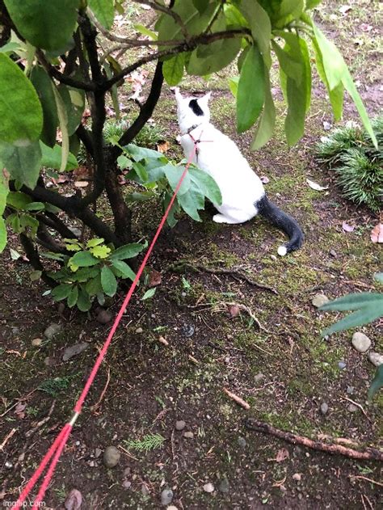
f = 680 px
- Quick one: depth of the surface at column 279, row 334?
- Close to 1.44 meters.
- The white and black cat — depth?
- Roughly 1.62 meters.
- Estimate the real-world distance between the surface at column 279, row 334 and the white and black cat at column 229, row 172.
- Best guess: 0.42 meters.
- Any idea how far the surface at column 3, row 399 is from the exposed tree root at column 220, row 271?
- Around 0.54 meters, point to point.
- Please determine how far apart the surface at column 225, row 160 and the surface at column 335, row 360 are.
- Around 0.54 meters, point to point.
